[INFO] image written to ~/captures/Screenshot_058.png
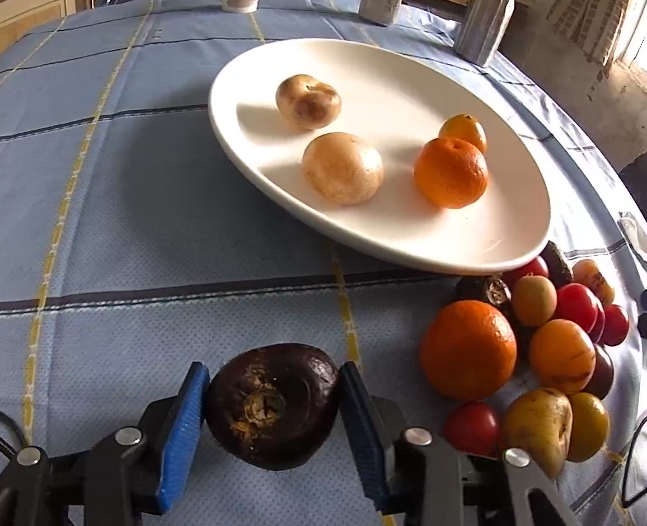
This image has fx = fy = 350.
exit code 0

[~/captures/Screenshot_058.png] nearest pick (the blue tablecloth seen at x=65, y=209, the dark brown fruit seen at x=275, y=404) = The dark brown fruit
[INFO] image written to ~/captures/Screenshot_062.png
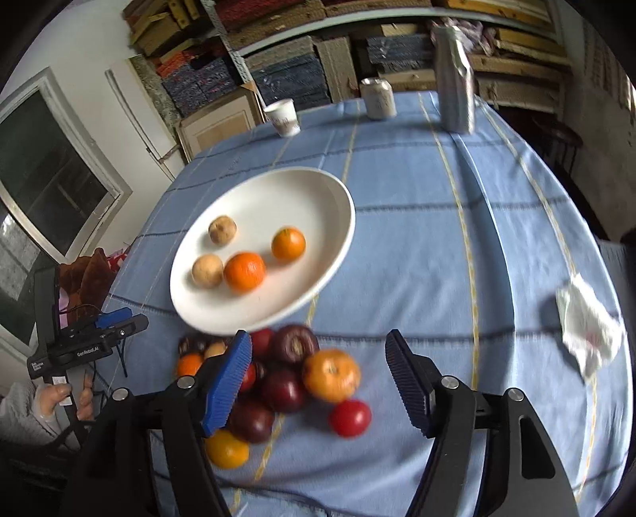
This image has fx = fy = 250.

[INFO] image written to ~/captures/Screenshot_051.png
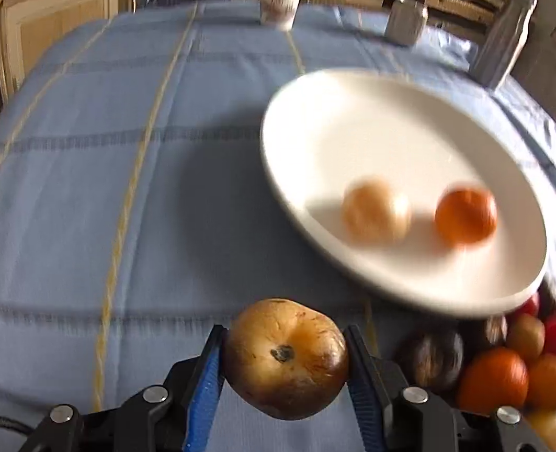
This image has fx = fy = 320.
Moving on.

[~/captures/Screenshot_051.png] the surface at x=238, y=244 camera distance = 20.8 cm
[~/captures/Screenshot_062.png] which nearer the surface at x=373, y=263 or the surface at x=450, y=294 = The surface at x=450, y=294
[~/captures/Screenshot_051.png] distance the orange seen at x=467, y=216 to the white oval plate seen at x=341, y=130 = 13.7 cm
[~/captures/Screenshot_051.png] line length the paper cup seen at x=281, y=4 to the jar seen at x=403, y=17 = 21.3 cm
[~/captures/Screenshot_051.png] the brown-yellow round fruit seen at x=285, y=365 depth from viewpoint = 9.5 cm
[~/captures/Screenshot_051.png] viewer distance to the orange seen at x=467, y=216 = 18.9 cm
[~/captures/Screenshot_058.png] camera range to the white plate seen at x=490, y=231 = 21.7 cm
